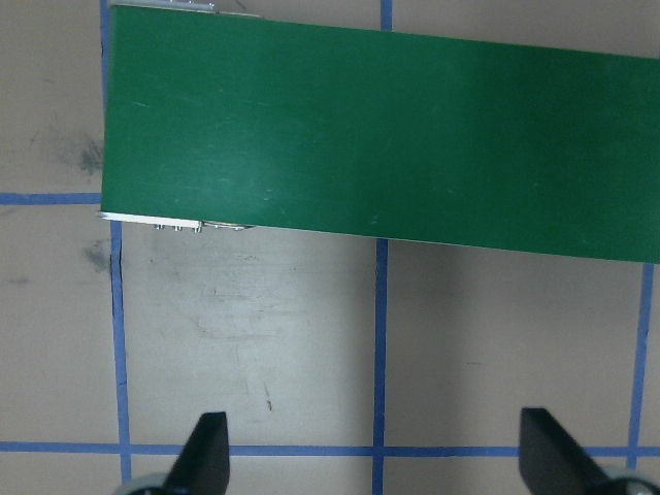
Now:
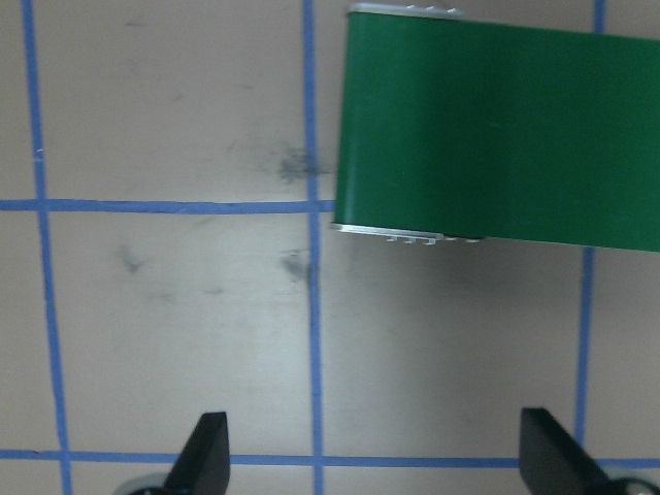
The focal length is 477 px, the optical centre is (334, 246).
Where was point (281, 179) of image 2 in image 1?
[82, 171]
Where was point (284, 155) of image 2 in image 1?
[84, 147]
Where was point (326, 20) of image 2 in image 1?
hidden
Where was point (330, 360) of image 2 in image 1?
[134, 350]
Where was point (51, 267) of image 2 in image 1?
out of view
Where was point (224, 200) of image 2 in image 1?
[26, 190]
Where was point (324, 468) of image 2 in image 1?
[131, 456]
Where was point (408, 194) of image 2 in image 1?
[168, 183]
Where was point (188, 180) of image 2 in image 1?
out of view
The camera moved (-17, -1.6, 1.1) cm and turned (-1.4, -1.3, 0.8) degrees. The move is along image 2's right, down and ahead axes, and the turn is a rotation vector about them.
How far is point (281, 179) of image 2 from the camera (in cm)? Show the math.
Same point in image 1: (82, 171)
Lens distortion: small
Without the rotation = (82, 171) rotated by (1.4, 1.3, -0.8) degrees = (94, 163)
Parallax in x = 94 - 281 = -187 px
Pixels from centre = 94 - 334 = -240 px
Depth = (focal length · move right - pixels from centre · move ahead) / parallax = (477 · (-17) - (-240) · 1.1) / (-187) = (-8109 - (-264)) / (-187) = -7845 / (-187) = 42.0 cm
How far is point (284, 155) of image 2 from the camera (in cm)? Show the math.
Same point in image 1: (84, 147)
Lens distortion: small
Without the rotation = (84, 147) rotated by (1.4, 1.3, -0.8) degrees = (95, 139)
Parallax in x = 95 - 284 = -189 px
Pixels from centre = 95 - 334 = -239 px
Depth = (focal length · move right - pixels from centre · move ahead) / parallax = (477 · (-17) - (-239) · 1.1) / (-189) = (-8109 - (-262.9)) / (-189) = -7846.1 / (-189) = 41.5 cm
